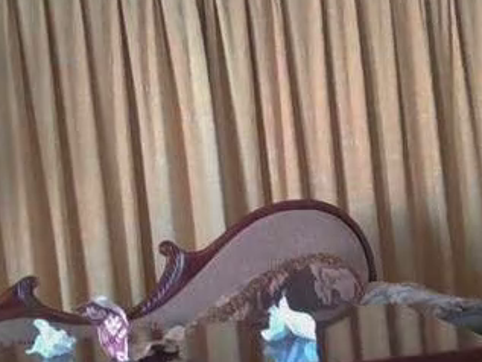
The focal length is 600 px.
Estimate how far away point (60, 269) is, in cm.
287.6
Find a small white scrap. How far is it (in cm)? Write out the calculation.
Pixel: (52, 341)
Opposite edges: (36, 337), (73, 346)
Size in pixels = √((73 - 36)² + (346 - 337)²) = 38 px
Actual size ≈ 6.3 cm
Depth = focal length · actual size / size in pixels = 600 · 6.3 / 38 = 99.5 cm
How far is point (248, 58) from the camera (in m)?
2.913
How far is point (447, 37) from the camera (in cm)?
296.6
